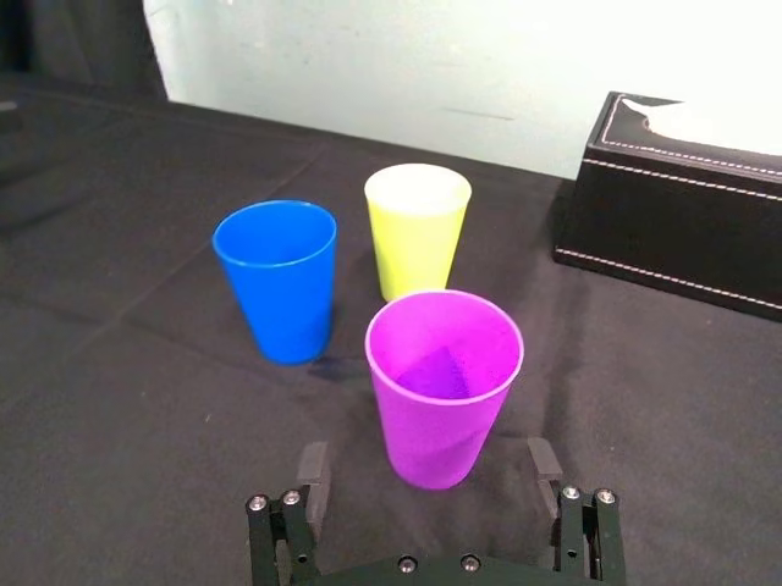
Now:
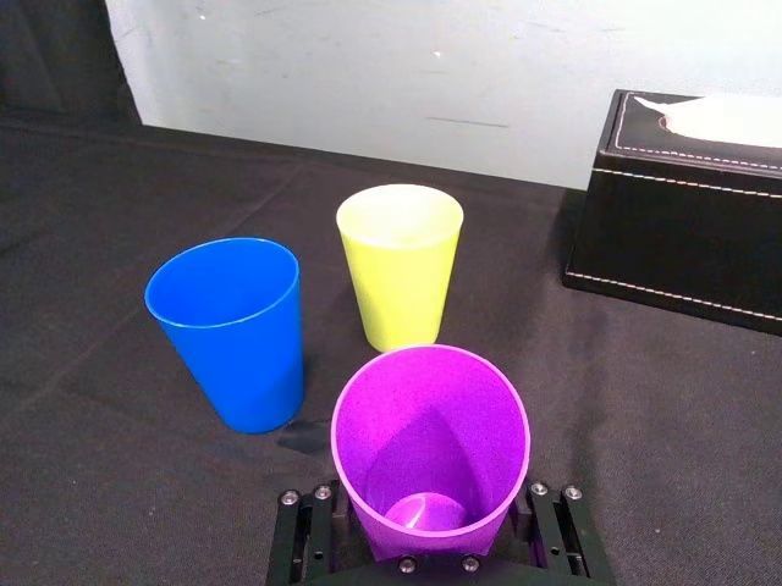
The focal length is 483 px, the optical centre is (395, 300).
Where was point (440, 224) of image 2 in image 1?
[452, 197]
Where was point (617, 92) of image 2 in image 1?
[611, 93]
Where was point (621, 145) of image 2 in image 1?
[607, 140]
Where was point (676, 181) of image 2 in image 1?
[651, 173]
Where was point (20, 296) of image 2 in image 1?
[80, 247]
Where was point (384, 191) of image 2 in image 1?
[406, 167]
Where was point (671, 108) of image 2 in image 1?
[653, 110]
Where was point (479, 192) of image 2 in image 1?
[482, 177]
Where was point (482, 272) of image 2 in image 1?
[483, 246]
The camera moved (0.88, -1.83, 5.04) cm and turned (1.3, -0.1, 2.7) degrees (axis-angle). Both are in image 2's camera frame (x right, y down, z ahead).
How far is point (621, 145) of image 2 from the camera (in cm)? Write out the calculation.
Match in image 1: (607, 140)
Lens distortion: small
Corrected for the turn = (607, 140) rotated by (-1.3, 0.1, -2.7) degrees = (599, 142)
Shift in x = 599 - 621 = -22 px
Pixels from centre = 599 - 395 = 204 px
Depth = (focal length × move right - pixels from centre × move ahead) / shift = (483 × 0.88 - 204 × 5.04) / (-22) = (425.04 - 1028.16) / (-22) = -603.12 / (-22) = 27.4 cm
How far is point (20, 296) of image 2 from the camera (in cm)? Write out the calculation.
Match in image 1: (80, 247)
Lens distortion: small
Corrected for the turn = (80, 247) rotated by (-1.3, 0.1, -2.7) degrees = (80, 273)
Shift in x = 80 - 20 = 60 px
Pixels from centre = 80 - 395 = -315 px
Depth = (focal length × move right - pixels from centre × move ahead) / shift = (483 × 0.88 - (-315) × 5.04) / 60 = (425.04 - (-1587.6)) / 60 = 2012.64 / 60 = 33.5 cm
